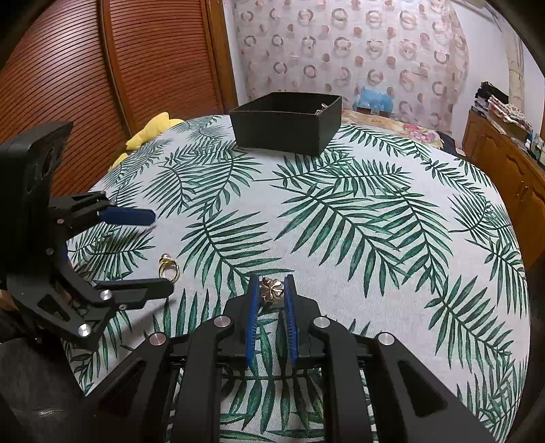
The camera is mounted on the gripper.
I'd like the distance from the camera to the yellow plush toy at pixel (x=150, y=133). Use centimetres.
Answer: 62.4 centimetres
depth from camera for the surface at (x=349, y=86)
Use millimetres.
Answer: 1550 millimetres
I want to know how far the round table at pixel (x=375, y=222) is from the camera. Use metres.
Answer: 0.166 metres
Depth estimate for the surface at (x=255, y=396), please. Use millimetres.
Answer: 91 millimetres
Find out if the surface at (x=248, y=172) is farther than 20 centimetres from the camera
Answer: yes
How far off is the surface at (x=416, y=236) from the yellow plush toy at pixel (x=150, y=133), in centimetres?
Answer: 82.8 centimetres
